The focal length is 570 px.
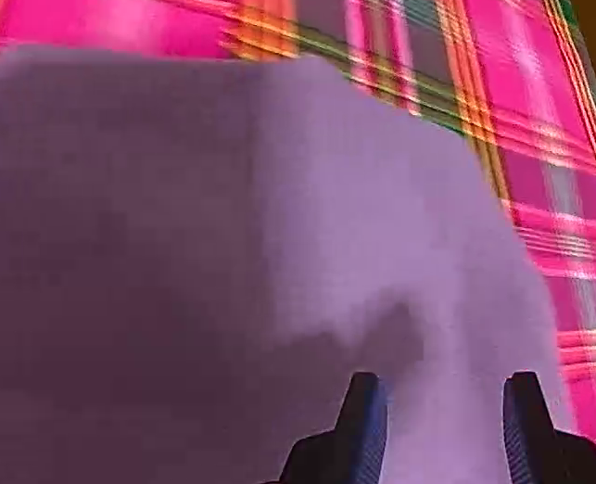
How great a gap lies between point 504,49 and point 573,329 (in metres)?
0.197

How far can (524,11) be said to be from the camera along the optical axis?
0.396 metres

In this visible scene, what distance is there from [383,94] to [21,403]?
0.214 m

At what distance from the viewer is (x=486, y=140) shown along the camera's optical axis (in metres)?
0.309

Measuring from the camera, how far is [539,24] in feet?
1.327

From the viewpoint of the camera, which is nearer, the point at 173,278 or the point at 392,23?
the point at 173,278

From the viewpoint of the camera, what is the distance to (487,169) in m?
0.299

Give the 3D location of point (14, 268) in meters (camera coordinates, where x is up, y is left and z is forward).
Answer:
(-0.007, 0.080, 0.145)

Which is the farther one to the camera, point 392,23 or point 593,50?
point 593,50

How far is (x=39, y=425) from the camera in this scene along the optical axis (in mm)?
135

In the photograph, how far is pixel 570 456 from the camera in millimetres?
82

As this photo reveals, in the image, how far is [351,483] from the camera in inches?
3.37

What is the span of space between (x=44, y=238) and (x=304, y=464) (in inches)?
3.87

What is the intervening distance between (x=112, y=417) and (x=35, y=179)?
0.068m

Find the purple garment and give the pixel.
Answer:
(193, 294)

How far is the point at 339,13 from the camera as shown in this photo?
27.9 cm

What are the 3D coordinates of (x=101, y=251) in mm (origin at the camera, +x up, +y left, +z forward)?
(-3, 54, 149)
